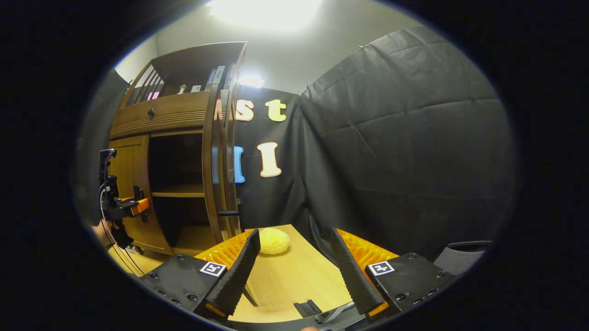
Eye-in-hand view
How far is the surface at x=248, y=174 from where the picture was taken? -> 47.7 in
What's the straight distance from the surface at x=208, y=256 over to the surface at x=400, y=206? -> 27.4 in
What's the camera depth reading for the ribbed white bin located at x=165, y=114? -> The camera can't see the ribbed white bin from here.
